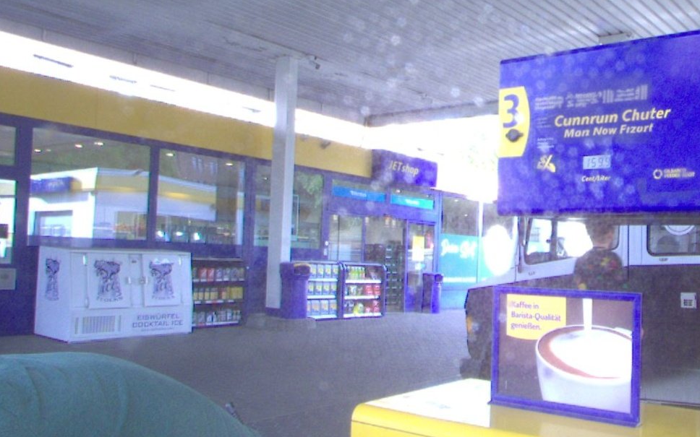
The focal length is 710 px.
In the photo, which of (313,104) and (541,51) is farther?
(313,104)

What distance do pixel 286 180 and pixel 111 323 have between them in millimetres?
3785

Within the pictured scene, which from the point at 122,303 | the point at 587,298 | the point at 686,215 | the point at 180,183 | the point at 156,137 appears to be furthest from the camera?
the point at 180,183

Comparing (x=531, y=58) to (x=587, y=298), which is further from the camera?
(x=587, y=298)

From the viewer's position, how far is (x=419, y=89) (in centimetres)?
1469

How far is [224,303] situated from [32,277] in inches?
123

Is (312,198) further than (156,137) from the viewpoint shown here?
Yes

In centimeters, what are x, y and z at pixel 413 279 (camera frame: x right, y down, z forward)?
(160, 145, 1760)

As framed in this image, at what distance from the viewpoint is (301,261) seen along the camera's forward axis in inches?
542

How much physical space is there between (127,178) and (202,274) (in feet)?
20.2

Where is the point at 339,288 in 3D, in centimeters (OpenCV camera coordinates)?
(-17, 135, 1440)

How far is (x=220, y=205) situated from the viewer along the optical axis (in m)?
18.6

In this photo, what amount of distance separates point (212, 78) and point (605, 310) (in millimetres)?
11536

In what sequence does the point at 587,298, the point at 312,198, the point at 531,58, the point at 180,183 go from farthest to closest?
the point at 312,198, the point at 180,183, the point at 587,298, the point at 531,58

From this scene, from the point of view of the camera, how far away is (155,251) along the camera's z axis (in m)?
11.2

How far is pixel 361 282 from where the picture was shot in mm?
14822

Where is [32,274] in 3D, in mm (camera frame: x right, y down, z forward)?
(-4276, 752, 10829)

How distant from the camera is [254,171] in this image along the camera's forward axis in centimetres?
1355

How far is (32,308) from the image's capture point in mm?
10817

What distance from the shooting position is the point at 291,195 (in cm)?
1292

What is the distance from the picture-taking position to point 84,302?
1026cm

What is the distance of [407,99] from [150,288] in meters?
7.10

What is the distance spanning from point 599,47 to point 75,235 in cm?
1142
